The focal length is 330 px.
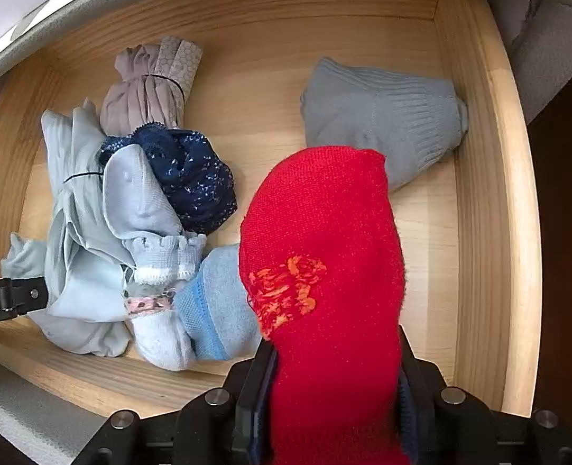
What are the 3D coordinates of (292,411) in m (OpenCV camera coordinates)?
(0.001, 0.049, 0.079)

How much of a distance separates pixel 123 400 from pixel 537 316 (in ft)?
0.76

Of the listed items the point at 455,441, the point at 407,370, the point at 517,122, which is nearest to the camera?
the point at 455,441

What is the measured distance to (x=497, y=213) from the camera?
14.7 centimetres

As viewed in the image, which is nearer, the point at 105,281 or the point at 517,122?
the point at 517,122

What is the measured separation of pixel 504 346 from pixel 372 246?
0.10m

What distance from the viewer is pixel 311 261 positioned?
0.10 m

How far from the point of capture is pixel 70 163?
0.660 ft

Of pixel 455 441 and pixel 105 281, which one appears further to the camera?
pixel 105 281

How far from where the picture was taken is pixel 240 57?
0.28 metres

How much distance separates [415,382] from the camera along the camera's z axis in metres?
0.08

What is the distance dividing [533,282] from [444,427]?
102mm

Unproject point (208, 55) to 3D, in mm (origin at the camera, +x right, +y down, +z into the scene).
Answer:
(-84, -179, 287)

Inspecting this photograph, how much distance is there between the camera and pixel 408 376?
8.1 cm

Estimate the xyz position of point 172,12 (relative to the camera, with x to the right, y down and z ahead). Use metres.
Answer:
(-0.124, -0.224, 0.261)

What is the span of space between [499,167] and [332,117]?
110mm

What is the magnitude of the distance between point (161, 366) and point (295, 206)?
0.16 m

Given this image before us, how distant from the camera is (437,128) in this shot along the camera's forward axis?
19.0 cm

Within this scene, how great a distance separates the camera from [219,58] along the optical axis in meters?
0.28

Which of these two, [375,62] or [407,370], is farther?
[375,62]

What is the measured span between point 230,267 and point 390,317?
0.12m

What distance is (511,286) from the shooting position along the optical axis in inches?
4.99

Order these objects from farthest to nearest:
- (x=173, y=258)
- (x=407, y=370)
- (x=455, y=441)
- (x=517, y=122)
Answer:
(x=173, y=258), (x=517, y=122), (x=407, y=370), (x=455, y=441)
